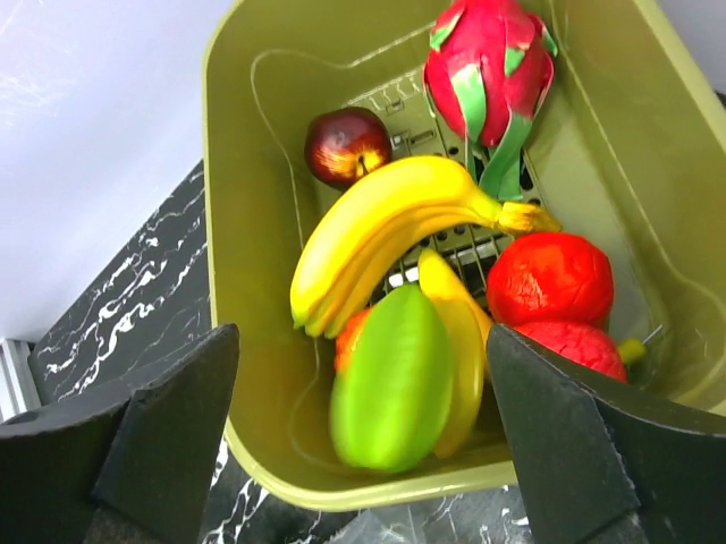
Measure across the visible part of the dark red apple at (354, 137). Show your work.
Actual span: about 7.3 cm
Endpoints: (308, 168), (381, 121)
Span in pixels = sqrt((381 - 308)^2 + (168 - 121)^2) = 87 px
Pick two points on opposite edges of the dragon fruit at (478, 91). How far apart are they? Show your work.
Actual span: about 9.3 cm
Endpoints: (423, 76), (539, 108)
Span in pixels = sqrt((539 - 423)^2 + (108 - 76)^2) = 120 px
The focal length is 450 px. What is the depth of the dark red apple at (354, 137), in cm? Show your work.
Distance from the camera = focal length * actual span / span in pixels = 450 * 7.3 / 87 = 37.8 cm
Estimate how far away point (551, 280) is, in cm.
26.8
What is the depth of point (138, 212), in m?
0.59
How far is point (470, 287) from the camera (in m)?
0.36
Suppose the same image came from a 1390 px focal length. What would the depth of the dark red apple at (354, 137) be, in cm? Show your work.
Distance from the camera = focal length * actual span / span in pixels = 1390 * 7.3 / 87 = 116.6 cm
